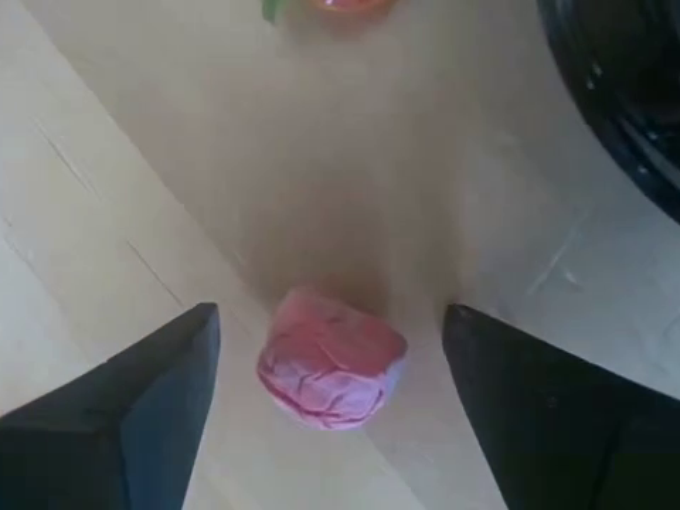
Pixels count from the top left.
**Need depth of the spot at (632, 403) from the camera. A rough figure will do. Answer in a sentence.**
The spot at (632, 403) is at a depth of 67 millimeters.

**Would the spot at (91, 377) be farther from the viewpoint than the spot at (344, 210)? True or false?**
False.

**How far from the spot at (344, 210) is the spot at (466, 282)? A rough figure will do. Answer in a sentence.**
A straight line from the spot at (466, 282) to the spot at (344, 210) would be 33 millimeters long.

